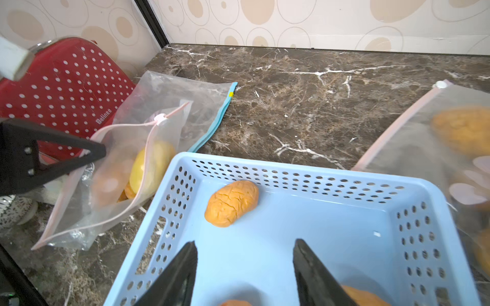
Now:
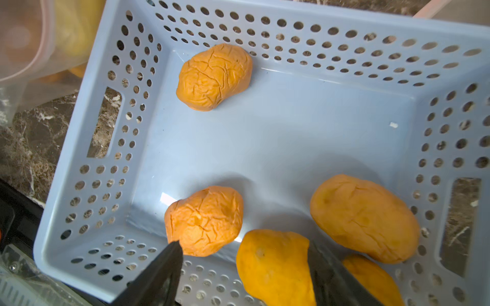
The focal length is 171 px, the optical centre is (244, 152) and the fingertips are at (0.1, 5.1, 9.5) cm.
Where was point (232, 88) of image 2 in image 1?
[245, 210]
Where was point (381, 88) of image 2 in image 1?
[357, 204]
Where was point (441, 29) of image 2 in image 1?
[372, 177]
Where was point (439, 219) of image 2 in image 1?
out of view
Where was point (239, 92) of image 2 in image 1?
[250, 210]
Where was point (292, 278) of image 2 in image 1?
out of view
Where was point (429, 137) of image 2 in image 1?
[405, 246]
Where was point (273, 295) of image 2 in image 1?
out of view
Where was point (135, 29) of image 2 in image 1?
[182, 175]
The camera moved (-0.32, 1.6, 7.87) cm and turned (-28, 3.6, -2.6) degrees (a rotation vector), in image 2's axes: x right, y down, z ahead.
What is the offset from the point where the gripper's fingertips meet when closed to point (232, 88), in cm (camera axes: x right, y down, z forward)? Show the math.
In image 1: (245, 210)
Lens distortion: small, but non-square pixels can throw off triangulation
Depth ≈ 18.4 cm
Right of the camera ≈ -1.3 cm
Down from the camera ≈ -6.3 cm
Offset = (right, down, depth) - fingertips = (-1.3, -6.3, 18.4) - (0.1, 5.1, 9.5) = (-1.4, -11.4, 8.9) cm
Between the fingers? no
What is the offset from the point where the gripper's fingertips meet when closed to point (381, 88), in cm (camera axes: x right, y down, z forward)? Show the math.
In image 1: (357, 204)
Lens distortion: small
Without the rotation = (357, 204) rotated by (28, -3.6, 2.6) degrees = (339, 123)
Parallax in x = 339 - 381 = -42 px
Pixels from centre = 339 - 244 = 95 px
Depth = (focal length × move right - pixels from centre × move ahead) / parallax = (171 × (-0.32) - 95 × 7.87) / (-42) = (-54.72 - 747.65) / (-42) = -802.37 / (-42) = 19.1 cm
Right of the camera ≈ 15.3 cm
Down from the camera ≈ -6.7 cm
Offset = (right, down, depth) - fingertips = (15.3, -6.7, 19.1) - (0.1, 5.1, 9.5) = (15.2, -11.8, 9.6) cm
Between the fingers? no
